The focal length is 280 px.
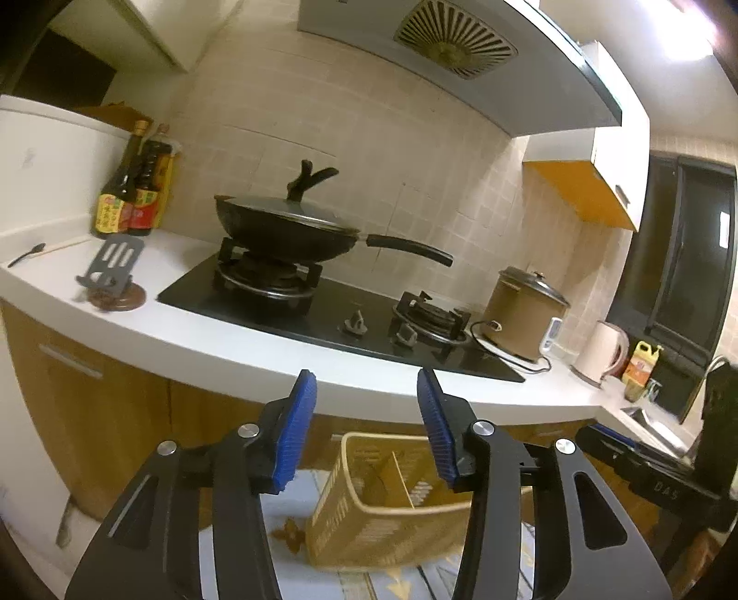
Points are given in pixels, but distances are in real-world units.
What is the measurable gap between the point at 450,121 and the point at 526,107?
278mm

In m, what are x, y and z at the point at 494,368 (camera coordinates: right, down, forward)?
(0.281, 0.140, 0.581)

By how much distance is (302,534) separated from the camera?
0.707 ft

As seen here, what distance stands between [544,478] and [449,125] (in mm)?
1042

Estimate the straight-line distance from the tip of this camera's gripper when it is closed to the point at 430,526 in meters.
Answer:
0.142

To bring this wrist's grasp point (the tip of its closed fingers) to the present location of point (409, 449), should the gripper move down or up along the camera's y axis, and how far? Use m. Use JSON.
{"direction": "down", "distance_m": 0.089}

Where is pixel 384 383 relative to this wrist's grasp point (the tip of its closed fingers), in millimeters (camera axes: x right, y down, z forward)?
(22, 69, 239)

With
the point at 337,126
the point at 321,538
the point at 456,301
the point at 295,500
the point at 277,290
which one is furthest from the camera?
the point at 456,301

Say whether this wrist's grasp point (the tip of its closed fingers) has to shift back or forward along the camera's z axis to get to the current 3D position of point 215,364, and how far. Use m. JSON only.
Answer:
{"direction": "forward", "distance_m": 0.147}

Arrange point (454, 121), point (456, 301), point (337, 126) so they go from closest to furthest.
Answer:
point (337, 126), point (454, 121), point (456, 301)

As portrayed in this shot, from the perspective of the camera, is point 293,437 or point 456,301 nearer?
point 293,437

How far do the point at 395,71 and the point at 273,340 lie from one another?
918 mm

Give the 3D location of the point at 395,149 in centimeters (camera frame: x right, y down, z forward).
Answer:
(8.7, -50.0, 81.0)

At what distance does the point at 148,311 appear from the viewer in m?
0.285

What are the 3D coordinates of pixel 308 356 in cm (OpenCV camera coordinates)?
(-7.8, 6.6, 36.3)

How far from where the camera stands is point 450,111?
798 mm

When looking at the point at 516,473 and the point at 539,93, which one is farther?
the point at 539,93

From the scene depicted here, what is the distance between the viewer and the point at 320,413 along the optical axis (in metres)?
0.334

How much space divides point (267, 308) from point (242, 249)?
0.653 ft

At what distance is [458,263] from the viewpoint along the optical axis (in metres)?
1.007

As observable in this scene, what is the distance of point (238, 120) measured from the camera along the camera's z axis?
2.145 feet

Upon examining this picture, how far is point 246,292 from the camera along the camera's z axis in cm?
47.1

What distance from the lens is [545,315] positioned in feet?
2.415

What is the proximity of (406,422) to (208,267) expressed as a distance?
0.469m

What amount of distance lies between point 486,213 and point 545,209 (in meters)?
0.361

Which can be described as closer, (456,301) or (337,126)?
(337,126)

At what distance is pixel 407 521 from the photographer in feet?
0.494
